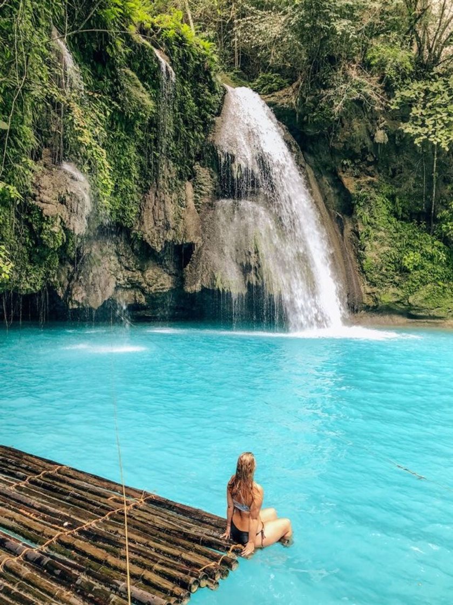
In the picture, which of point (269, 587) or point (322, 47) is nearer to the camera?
point (269, 587)

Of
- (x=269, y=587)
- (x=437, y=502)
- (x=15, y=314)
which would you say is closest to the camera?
(x=269, y=587)

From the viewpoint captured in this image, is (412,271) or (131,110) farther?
(412,271)

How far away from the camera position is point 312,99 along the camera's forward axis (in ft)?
52.2

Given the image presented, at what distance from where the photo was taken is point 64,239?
428 inches

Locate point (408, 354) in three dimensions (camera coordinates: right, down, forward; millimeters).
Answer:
(3938, 1113, 10734)

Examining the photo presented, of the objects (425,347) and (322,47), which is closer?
(425,347)

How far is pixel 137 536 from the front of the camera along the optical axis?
11.2ft

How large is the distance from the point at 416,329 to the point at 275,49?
10208 mm

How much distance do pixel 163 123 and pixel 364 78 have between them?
6835mm

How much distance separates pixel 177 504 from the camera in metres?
3.98

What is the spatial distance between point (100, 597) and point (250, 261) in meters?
11.8

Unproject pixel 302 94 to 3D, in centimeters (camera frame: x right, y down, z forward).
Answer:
(246, -673, 1609)

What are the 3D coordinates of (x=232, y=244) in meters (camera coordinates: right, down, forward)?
(0.17, -1.65, 14.26)

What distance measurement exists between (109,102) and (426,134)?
9695 mm

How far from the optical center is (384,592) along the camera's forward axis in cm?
340

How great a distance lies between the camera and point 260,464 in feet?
17.6

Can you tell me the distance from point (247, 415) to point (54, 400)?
9.18 feet

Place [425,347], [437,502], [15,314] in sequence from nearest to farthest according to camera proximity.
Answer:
[437,502] < [425,347] < [15,314]

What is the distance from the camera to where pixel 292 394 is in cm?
774

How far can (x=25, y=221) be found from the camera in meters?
10.3

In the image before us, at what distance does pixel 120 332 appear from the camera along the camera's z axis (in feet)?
45.0

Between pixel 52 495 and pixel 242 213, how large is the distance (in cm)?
1150
